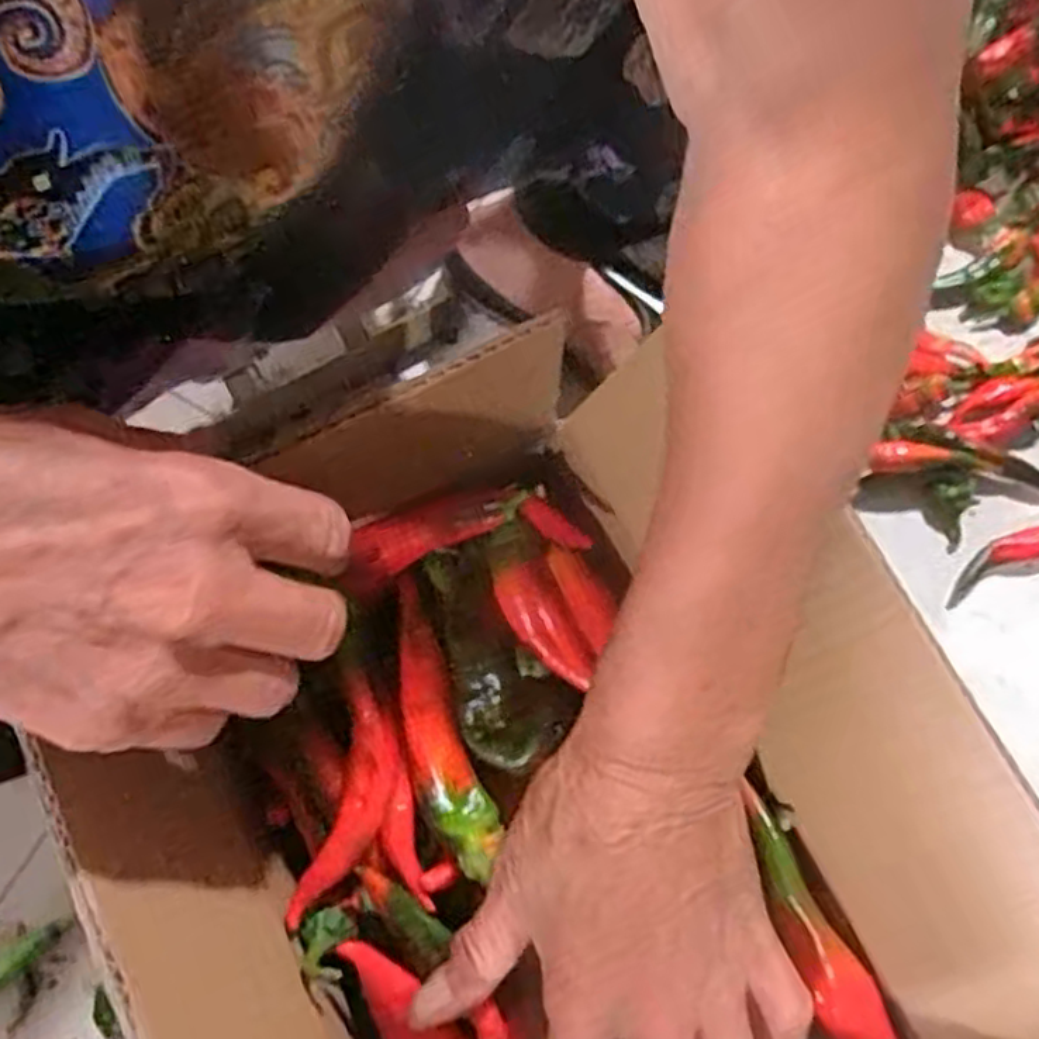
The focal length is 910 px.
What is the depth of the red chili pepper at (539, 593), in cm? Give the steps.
Edges: (506, 521), (582, 692)
Real size ≈ 7.4 cm
Apparent size = √((582 − 506)² + (692 − 521)²) = 187 px
Distance from the camera = focal length × real size ÷ apparent size = 910 × 7.4 ÷ 187 = 36.0 cm
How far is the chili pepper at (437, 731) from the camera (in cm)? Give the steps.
Edges: (398, 590), (493, 865)
Real size ≈ 11.0 cm
Apparent size = √((493 − 398)² + (865 − 590)²) = 291 px
Distance from the camera = focal length × real size ÷ apparent size = 910 × 11.0 ÷ 291 = 34.4 cm
